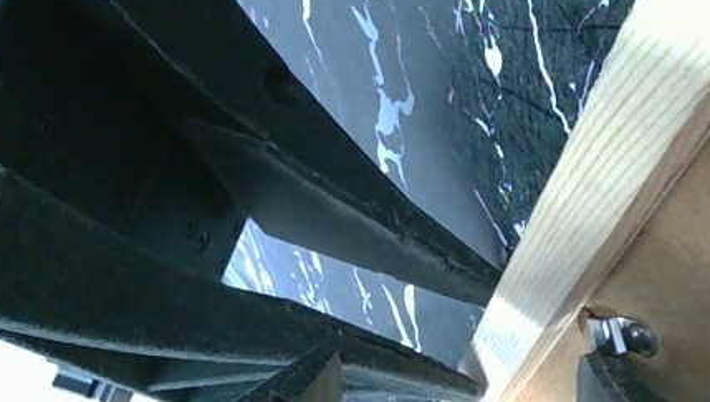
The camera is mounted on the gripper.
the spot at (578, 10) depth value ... 12.3cm
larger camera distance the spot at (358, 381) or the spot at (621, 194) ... the spot at (358, 381)
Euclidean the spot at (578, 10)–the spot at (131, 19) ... 7.6cm
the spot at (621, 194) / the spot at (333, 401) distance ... 7.1cm
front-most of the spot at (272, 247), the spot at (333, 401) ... the spot at (333, 401)
